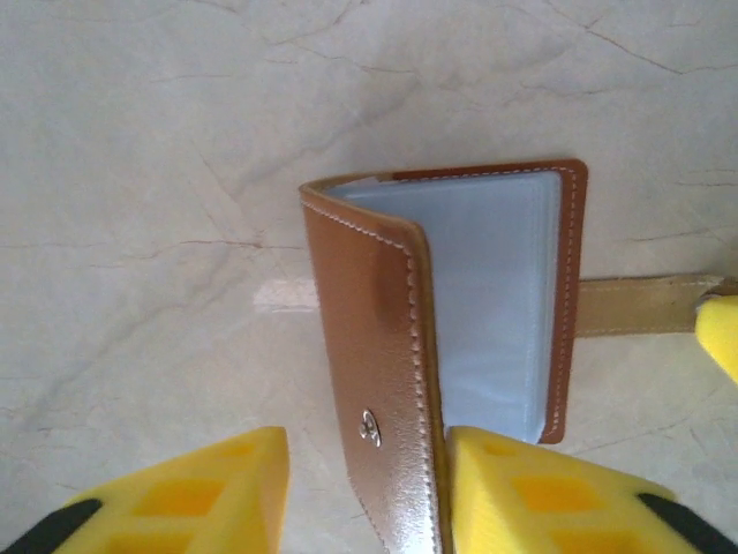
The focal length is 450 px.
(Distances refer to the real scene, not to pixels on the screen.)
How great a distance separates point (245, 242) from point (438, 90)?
0.076m

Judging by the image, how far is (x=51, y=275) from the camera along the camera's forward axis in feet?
0.505

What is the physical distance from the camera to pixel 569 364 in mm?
162

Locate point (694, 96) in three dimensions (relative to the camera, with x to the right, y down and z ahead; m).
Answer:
(0.096, -0.053, 0.129)

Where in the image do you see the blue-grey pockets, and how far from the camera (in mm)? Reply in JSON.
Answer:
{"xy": [496, 300], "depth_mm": 144}

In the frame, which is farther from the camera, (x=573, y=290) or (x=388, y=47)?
(x=573, y=290)

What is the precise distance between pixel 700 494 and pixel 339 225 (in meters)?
0.193

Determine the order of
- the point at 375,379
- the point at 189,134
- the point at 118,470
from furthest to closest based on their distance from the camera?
the point at 118,470, the point at 189,134, the point at 375,379

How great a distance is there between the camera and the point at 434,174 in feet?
0.456

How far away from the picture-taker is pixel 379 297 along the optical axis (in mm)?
96

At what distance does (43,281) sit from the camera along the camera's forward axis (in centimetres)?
15.5

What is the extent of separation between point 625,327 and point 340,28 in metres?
0.135

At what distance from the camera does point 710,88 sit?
0.422 feet

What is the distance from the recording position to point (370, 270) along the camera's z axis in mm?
97

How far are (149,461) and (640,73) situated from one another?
0.725 feet

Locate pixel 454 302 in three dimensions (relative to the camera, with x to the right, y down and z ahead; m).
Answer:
(0.029, 0.008, 0.144)

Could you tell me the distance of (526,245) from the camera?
5.45 inches

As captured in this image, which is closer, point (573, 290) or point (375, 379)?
point (375, 379)
